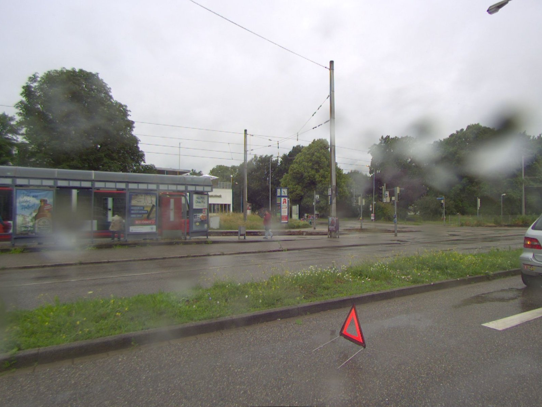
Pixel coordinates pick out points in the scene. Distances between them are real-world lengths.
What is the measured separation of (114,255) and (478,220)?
46.5 m

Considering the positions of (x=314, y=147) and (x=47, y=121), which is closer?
(x=47, y=121)

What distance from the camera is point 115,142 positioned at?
43841mm

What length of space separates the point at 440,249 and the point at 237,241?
9.90 m

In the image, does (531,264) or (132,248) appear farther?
(132,248)

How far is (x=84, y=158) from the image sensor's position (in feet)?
134

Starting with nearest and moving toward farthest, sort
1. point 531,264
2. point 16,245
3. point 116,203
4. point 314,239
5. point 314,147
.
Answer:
point 531,264 < point 16,245 < point 116,203 < point 314,239 < point 314,147

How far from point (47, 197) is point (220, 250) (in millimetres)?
7178

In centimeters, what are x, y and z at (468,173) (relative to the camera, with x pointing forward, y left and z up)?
(5911, -3598, 530)

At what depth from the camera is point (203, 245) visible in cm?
1500

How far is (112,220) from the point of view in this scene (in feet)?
49.7

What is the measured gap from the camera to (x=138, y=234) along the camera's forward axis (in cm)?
1540

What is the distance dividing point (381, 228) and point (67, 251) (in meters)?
25.4

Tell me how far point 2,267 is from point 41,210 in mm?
3805

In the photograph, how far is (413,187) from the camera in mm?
57638

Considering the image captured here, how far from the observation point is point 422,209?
167 ft

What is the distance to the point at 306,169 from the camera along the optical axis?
66.4 meters

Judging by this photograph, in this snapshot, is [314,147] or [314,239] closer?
[314,239]

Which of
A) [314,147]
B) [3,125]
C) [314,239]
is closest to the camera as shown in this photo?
[314,239]

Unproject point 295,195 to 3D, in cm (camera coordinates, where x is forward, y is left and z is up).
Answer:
(6663, -492, 143)

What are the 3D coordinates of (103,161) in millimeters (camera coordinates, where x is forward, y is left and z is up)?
(41543, 20256, 4873)

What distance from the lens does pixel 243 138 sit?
3300 centimetres

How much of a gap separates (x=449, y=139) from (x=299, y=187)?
29.2m
